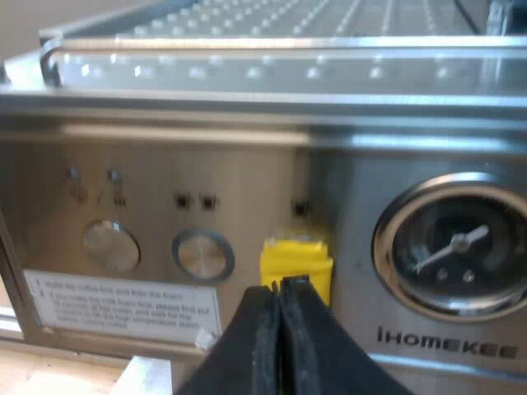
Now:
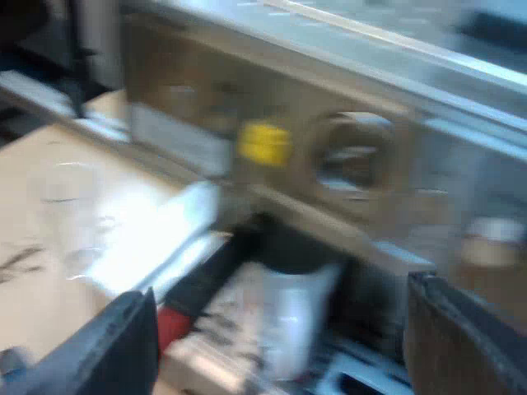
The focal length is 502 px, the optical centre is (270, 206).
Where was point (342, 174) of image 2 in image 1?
[453, 281]
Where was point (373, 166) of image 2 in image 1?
[514, 253]
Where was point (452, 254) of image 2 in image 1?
out of view
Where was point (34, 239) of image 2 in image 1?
out of view
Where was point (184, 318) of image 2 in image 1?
out of view
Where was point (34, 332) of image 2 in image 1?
out of view
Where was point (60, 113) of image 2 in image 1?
out of view
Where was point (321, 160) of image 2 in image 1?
[411, 267]
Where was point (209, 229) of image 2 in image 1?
out of view
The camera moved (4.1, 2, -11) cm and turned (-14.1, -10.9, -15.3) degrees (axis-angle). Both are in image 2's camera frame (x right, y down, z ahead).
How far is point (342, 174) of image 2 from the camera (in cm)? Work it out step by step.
In image 1: (453, 281)
Lens distortion: small
Without the rotation = (453, 281) rotated by (14.1, 10.9, 15.3) degrees = (553, 221)
Parallax in x = 553 - 342 = 211 px
Pixels from centre = 553 - 270 = 283 px
Depth = (focal length · move right - pixels from centre · move ahead) / parallax = (502 · 4.1 - 283 · (-11)) / 211 = (2058.2 - (-3113)) / 211 = 5171.2 / 211 = 24.5 cm
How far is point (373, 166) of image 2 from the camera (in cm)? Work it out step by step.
In image 1: (514, 253)
Lens distortion: small
Without the rotation = (514, 253) rotated by (14.1, 10.9, 15.3) degrees = (634, 212)
Parallax in x = 634 - 373 = 261 px
Pixels from centre = 634 - 270 = 364 px
Depth = (focal length · move right - pixels from centre · move ahead) / parallax = (502 · 4.1 - 364 · (-11)) / 261 = (2058.2 - (-4004)) / 261 = 6062.2 / 261 = 23.2 cm
